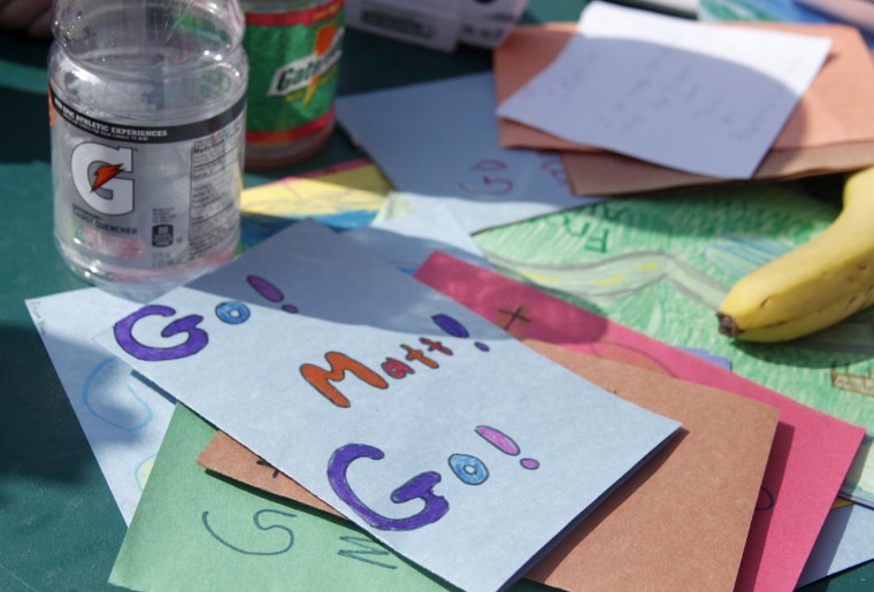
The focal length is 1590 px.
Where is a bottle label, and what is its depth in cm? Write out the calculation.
Location: (146, 186)
Opposite edges: (54, 175), (238, 195)
Apparent size = √((238 - 54)² + (195 - 175)²) = 185 px
Physical size ≈ 7.3 cm
Distance = focal length × physical size / apparent size = 1590 × 7.3 / 185 = 62.7 cm
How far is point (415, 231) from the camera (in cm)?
71.6
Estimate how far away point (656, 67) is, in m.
0.842
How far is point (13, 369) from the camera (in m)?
0.611
